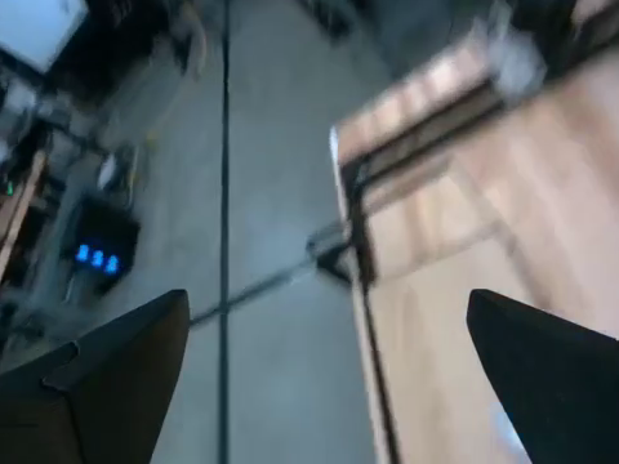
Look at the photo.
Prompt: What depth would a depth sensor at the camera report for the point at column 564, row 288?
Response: 0.49 m

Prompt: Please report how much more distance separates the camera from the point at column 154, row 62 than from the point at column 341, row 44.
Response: 1.53 m

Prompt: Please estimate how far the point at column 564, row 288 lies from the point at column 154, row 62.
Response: 4.27 m

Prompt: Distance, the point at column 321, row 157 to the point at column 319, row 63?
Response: 0.75 m

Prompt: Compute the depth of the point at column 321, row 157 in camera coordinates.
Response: 2.10 m

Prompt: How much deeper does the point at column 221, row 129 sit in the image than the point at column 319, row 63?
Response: 0.51 m

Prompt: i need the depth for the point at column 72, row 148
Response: 3.37 m

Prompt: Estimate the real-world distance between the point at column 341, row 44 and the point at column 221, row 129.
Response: 1.06 m

